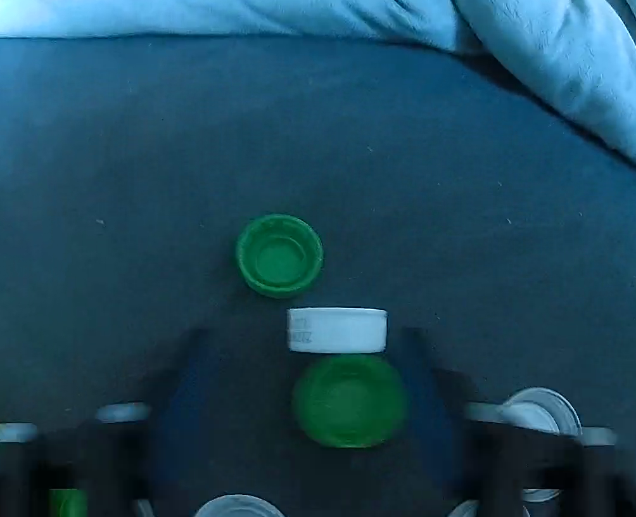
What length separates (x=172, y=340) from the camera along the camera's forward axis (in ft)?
0.444

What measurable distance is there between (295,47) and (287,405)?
0.684ft

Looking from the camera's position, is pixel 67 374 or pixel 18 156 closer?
pixel 67 374

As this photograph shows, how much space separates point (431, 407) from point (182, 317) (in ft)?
0.311

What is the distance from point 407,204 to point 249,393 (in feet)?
0.358

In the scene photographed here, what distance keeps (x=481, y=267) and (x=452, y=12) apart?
0.168 metres

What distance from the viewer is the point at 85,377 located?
12.3 cm

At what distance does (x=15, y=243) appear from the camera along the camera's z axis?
0.139m

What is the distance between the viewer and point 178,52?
21.1cm

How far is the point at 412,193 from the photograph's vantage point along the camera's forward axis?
181 mm

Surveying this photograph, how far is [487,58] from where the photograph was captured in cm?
24.6

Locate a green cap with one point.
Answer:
[349,400]

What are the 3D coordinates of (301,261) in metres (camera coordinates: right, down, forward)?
(-0.006, 0.001, 0.151)

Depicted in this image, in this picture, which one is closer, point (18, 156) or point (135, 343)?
point (135, 343)

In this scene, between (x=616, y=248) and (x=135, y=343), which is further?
(x=616, y=248)

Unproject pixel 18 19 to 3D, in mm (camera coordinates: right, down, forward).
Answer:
(-251, -199, 206)

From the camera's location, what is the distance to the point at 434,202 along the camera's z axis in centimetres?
18.0

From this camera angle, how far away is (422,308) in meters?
0.154
